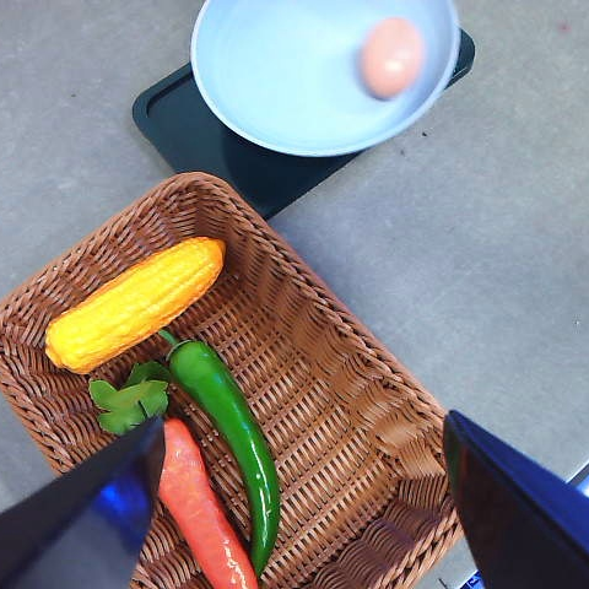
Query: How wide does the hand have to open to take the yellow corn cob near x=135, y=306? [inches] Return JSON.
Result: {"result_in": 1.8}
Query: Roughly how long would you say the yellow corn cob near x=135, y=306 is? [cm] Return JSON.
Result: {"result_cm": 13.7}
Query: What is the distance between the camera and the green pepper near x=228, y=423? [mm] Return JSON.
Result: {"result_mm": 356}
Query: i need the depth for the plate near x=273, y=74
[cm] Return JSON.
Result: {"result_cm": 48.4}
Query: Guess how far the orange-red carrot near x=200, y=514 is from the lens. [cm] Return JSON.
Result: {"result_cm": 33.7}
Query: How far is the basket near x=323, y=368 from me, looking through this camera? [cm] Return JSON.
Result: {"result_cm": 38.3}
